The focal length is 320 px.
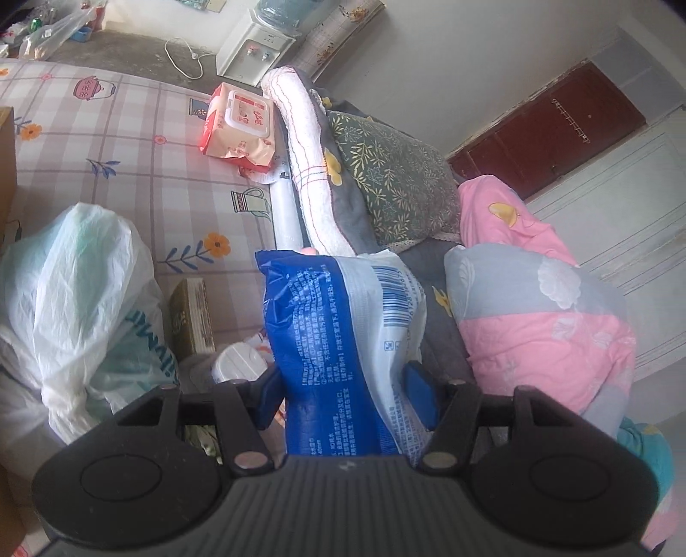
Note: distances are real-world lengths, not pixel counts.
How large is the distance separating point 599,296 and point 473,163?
2.460 metres

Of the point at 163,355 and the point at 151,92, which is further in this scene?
the point at 151,92

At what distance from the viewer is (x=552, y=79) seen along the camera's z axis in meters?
1.872

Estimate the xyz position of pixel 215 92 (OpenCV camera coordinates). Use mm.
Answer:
(-217, -334, 425)

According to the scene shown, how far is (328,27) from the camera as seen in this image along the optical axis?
1228 mm

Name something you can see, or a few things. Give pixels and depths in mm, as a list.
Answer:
- checked bed sheet (129, 142): 329 mm
- blue-and-white soft pack (339, 334): 123 mm
- white plastic bag (73, 291): 154 mm
- red wipes pack (240, 124): 405 mm

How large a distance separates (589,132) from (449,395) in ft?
9.160

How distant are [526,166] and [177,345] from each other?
2.739 meters

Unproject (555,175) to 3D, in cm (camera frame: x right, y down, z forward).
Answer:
(165.1, -92.4, 199.3)

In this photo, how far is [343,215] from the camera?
0.436 meters

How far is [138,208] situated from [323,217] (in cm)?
24.5

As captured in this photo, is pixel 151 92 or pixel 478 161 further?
pixel 478 161

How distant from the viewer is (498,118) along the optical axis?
2319 millimetres

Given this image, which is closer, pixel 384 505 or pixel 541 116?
pixel 384 505

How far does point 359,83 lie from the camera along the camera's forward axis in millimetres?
1788

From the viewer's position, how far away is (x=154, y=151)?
1.159 ft

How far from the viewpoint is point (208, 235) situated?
14.43 inches

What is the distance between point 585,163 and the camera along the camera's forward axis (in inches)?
72.68
